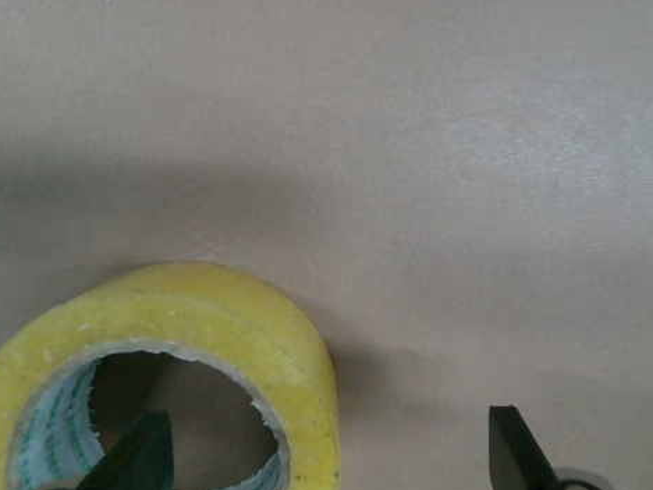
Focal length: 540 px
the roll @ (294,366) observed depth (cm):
15.7
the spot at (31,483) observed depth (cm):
17.5
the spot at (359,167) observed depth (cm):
19.7
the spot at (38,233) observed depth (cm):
20.2
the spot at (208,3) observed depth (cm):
19.0
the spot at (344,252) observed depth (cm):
20.1
